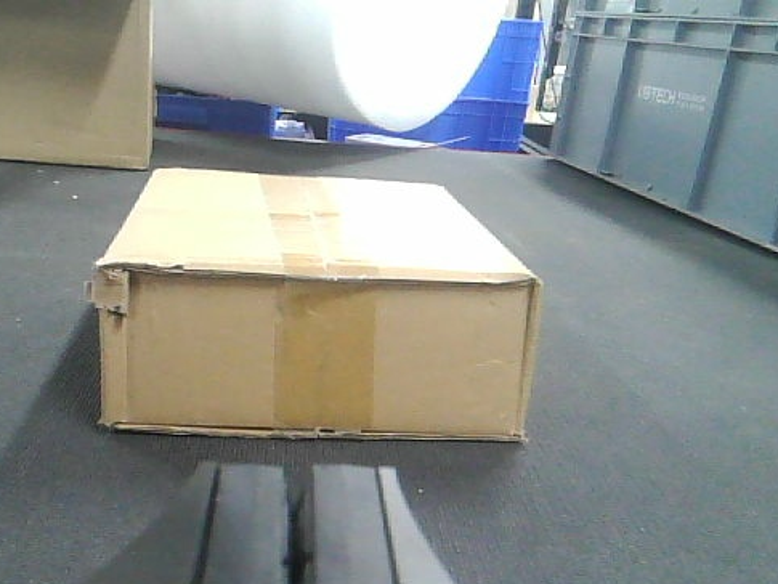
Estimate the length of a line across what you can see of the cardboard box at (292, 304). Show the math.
True size: about 22.5 cm
Endpoints: (91, 297), (538, 314)
Apparent size = sqrt((538 - 91)^2 + (314 - 297)^2) = 447 px
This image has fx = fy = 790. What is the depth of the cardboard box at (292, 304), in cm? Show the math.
Depth = focal length * true size / apparent size = 790 * 22.5 / 447 = 39.8 cm
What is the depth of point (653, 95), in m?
1.03
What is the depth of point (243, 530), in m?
0.09
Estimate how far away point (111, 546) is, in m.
0.32
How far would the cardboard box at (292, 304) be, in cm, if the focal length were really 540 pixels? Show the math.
Depth = focal length * true size / apparent size = 540 * 22.5 / 447 = 27.2 cm
